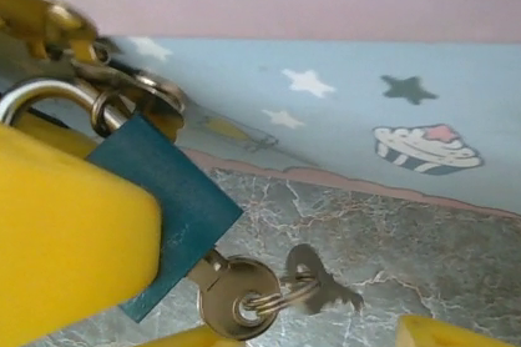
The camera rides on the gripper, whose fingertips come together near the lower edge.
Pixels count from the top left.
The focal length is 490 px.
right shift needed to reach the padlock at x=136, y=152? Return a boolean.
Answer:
False
